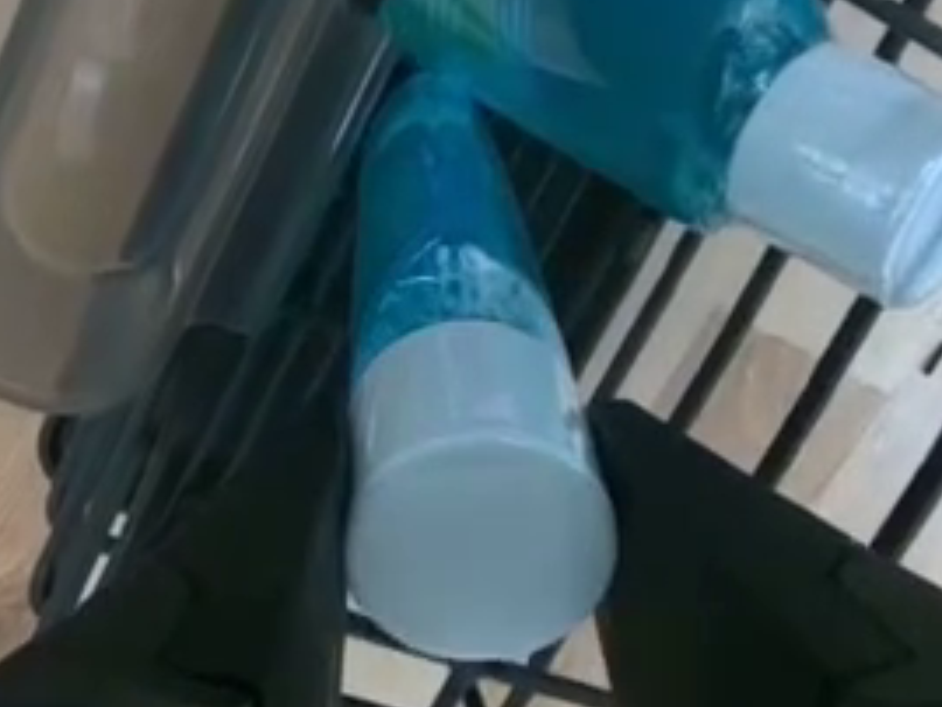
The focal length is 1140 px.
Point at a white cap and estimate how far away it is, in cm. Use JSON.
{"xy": [870, 173], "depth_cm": 11.1}
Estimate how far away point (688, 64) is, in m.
0.12
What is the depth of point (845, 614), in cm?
6.5
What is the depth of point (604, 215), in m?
0.20
